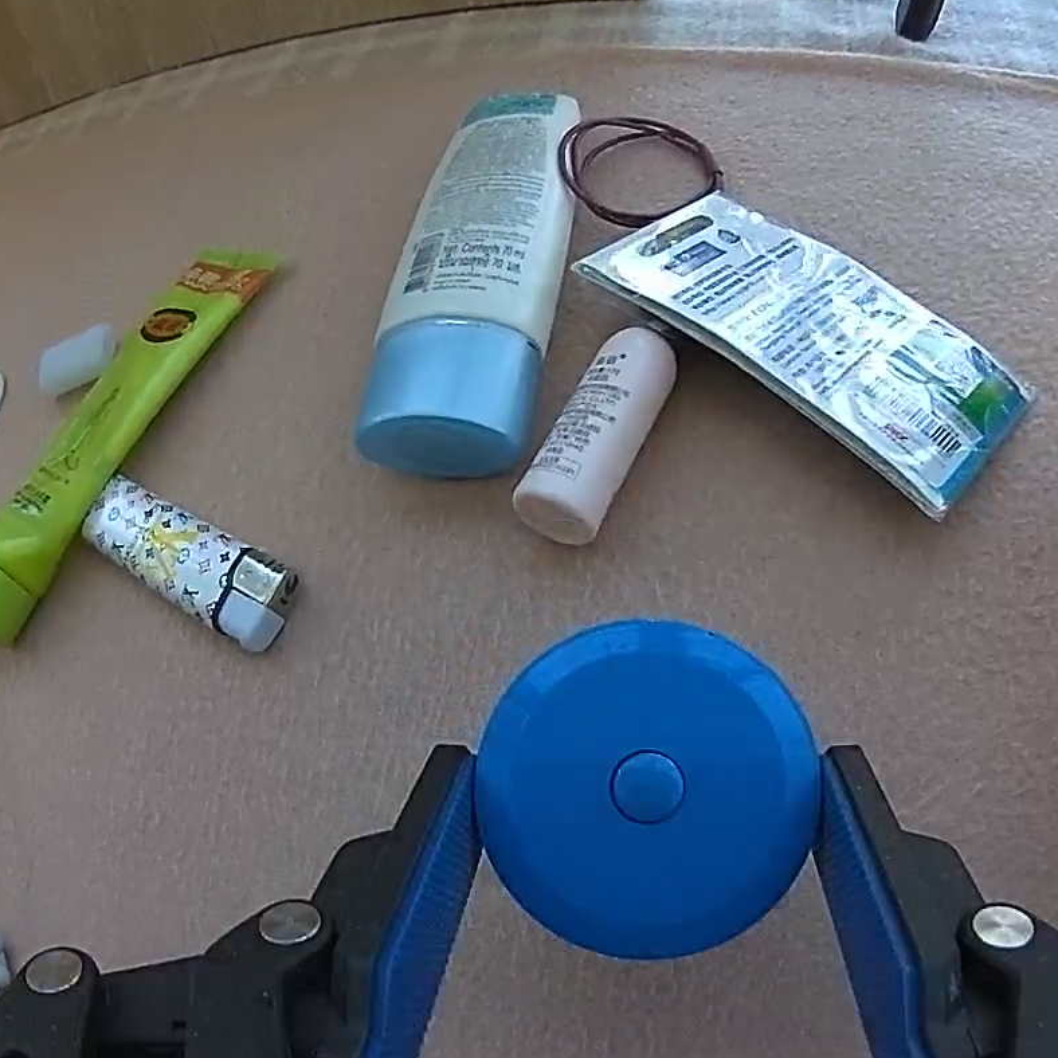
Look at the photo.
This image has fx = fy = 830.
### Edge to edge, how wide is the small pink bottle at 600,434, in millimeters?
My estimate is 20 mm.

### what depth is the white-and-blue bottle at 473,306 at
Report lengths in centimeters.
Maybe 19.2 cm.

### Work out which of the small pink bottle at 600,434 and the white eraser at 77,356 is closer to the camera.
The small pink bottle is nearer the lens.

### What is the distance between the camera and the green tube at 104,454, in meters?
I'd estimate 0.209 m.

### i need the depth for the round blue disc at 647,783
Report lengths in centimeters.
Estimated at 10.4 cm.

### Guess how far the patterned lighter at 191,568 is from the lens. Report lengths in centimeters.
It's about 19.2 cm away.

